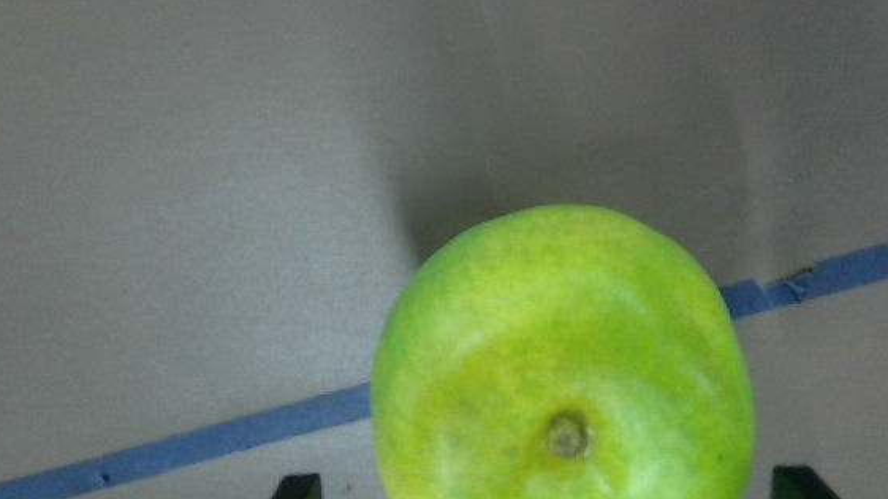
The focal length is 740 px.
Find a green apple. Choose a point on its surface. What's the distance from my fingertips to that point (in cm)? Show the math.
Where the fingertips would meet: pixel (541, 487), depth ≈ 16.0 cm
Green apple: pixel (564, 415), depth ≈ 13.7 cm
Ahead = object depth - fingertip depth = 13.7 - 16.0 = -2.3 cm
Right of the fingertips ≈ 0.2 cm
Down from the fingertips ≈ -2.2 cm
Distance = √(ahead² + right² + down²) = √((-2.3)² + 0.2² + (-2.2)²) = 3.2 cm
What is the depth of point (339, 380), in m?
0.203
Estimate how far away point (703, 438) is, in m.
0.137
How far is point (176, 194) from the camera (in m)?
0.192
